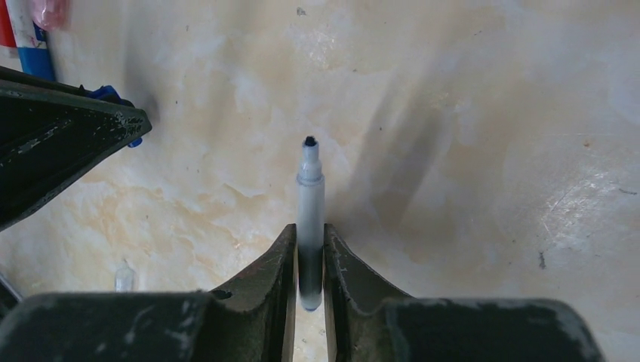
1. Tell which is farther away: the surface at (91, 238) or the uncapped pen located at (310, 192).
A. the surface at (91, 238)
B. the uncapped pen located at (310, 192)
A
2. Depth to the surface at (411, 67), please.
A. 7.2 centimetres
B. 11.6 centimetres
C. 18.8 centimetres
B
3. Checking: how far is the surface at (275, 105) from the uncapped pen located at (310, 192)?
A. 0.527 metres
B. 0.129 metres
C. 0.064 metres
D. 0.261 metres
C
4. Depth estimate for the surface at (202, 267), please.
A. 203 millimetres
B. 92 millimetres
A
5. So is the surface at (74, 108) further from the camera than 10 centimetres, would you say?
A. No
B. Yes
B
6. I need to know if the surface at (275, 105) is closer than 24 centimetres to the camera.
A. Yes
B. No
A
